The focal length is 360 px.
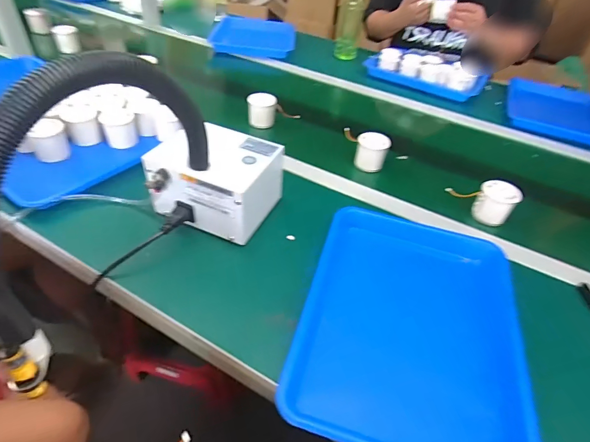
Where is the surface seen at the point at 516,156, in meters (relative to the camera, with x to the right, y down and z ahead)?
(0.533, -0.156, 0.880)

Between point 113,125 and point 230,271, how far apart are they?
36.9 cm

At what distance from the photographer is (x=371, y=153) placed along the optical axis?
0.685 meters

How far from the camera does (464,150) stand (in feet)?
3.476

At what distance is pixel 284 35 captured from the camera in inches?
46.44

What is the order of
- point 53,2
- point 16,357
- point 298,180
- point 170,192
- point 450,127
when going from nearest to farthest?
point 16,357, point 170,192, point 298,180, point 450,127, point 53,2

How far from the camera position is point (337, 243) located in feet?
1.700

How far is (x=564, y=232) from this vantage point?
0.831 m

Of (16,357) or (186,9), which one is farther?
(186,9)

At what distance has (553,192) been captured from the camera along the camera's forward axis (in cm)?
79.2

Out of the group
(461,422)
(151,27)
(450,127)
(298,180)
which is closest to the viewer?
(461,422)

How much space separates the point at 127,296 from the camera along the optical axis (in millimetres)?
468

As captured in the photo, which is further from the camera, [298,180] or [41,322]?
[41,322]

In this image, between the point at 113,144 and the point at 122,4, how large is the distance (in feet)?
3.348

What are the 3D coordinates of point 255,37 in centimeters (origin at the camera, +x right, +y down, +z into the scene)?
(-12.6, -59.5, 118.1)

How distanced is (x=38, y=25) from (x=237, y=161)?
100.5cm

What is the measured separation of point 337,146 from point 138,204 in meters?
0.401

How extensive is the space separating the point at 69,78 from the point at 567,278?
26.29 inches

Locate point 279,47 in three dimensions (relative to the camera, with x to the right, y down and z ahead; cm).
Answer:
(-4.9, -54.6, 114.8)

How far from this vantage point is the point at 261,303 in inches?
21.41

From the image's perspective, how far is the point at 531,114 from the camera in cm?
109.3

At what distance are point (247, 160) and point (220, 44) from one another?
30.99 inches

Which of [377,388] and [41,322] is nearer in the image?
[377,388]
